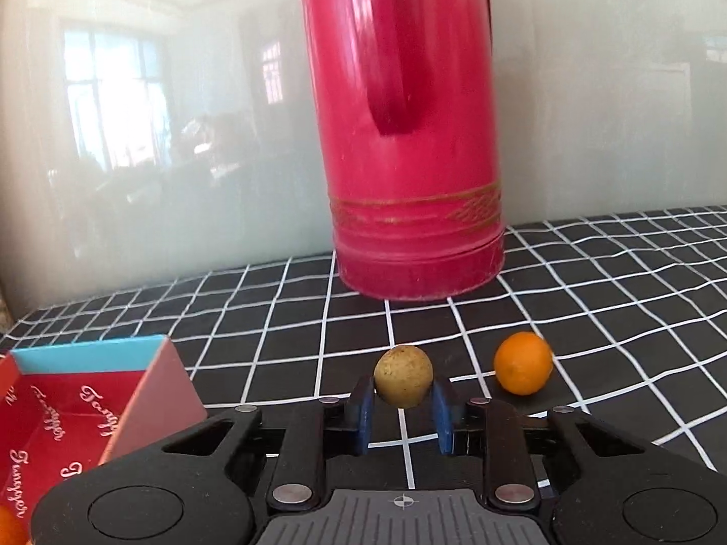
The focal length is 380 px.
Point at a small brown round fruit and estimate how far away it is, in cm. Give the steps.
Position in the image: (402, 373)
Endpoints: (381, 358), (426, 393)
Span in the image = sqrt((426 - 381)**2 + (393 - 358)**2) = 57 px
Actual span ~ 2.1 cm
Distance = focal length * actual span / span in the image = 380 * 2.1 / 57 = 14.0 cm
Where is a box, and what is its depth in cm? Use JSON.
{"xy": [104, 415], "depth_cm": 17.9}
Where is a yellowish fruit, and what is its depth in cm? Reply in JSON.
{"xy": [523, 360], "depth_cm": 17.6}
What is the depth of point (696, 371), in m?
0.173
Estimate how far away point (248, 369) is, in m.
0.226
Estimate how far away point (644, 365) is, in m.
0.187
